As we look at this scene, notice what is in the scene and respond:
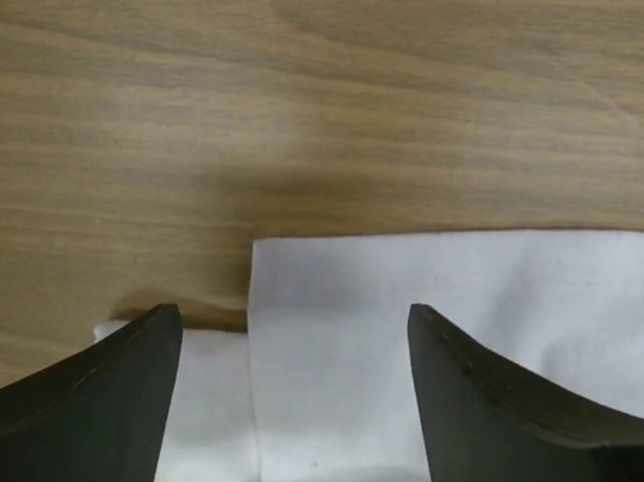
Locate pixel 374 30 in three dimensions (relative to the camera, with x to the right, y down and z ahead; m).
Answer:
(0.016, -0.064, 0.169)

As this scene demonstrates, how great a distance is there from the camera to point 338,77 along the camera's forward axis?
0.172m

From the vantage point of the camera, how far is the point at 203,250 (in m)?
0.184

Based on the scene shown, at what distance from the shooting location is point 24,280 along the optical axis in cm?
18.7

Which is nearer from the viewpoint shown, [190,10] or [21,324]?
[190,10]

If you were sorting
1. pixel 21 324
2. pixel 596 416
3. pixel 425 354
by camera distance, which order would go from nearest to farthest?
pixel 596 416 < pixel 425 354 < pixel 21 324

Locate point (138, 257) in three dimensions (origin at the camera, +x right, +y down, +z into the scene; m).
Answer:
(-0.062, 0.006, 0.185)

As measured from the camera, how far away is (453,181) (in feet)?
0.586

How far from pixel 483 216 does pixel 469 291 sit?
0.025m

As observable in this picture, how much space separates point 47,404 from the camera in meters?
0.082

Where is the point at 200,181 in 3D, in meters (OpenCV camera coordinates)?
(-0.039, -0.019, 0.179)

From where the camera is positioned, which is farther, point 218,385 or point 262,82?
point 218,385

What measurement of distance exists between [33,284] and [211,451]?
8.6cm

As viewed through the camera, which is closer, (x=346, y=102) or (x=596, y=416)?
(x=596, y=416)

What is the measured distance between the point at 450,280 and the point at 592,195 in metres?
0.053

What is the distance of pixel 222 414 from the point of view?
0.196 meters

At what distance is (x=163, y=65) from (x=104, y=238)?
0.196 ft

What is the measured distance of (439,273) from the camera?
0.183m

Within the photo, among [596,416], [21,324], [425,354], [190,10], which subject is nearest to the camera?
[596,416]

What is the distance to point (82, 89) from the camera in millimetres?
173

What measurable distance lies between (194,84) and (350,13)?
2.06 inches

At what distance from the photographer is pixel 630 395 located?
18.8 cm
